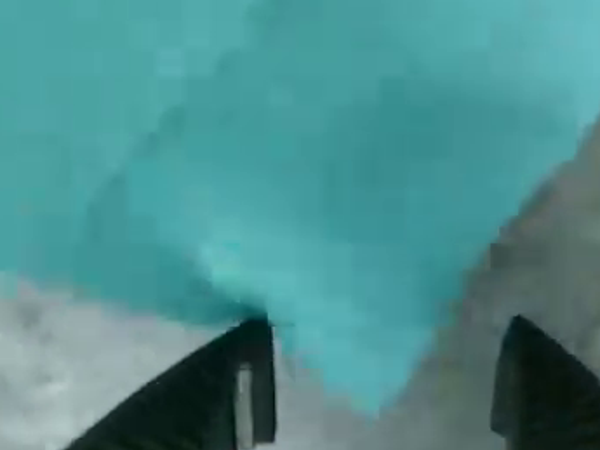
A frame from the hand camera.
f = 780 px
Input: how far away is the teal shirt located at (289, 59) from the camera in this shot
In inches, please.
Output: 4.1
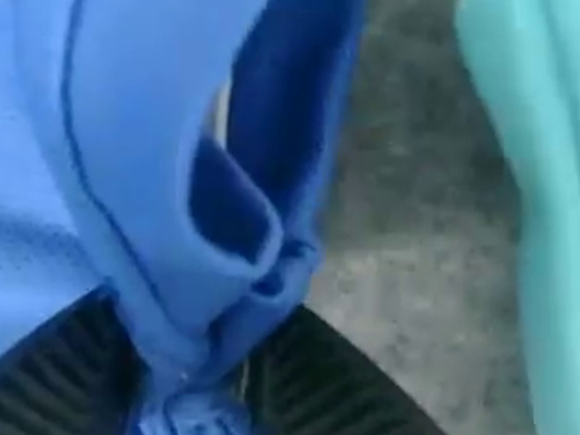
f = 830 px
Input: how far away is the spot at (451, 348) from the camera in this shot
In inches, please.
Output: 5.6
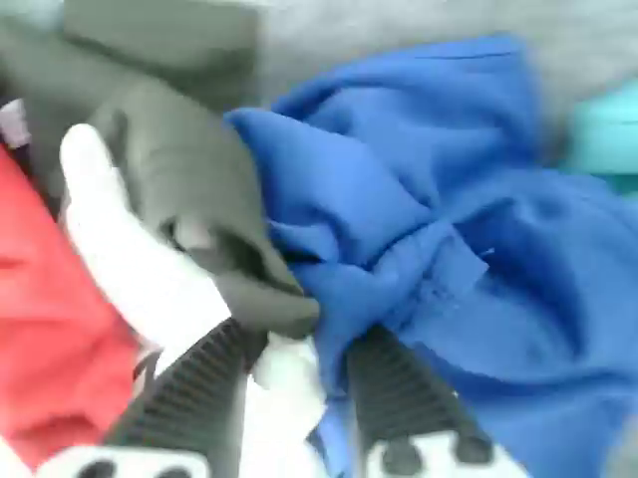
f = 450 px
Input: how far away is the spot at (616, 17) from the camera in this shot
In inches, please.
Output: 7.2
